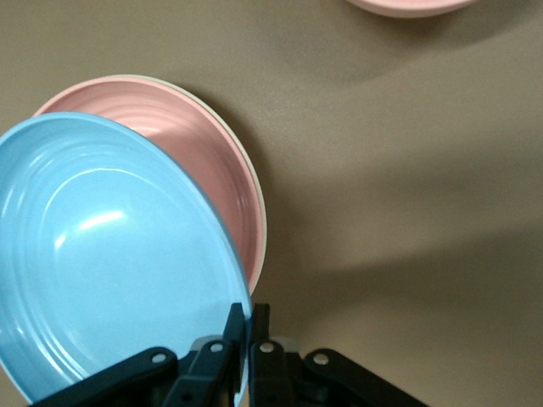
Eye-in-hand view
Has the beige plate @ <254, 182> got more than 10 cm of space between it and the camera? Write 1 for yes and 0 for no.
1
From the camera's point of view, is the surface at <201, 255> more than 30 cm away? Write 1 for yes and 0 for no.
0
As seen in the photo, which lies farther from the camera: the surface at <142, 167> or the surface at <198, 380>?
surface at <142, 167>
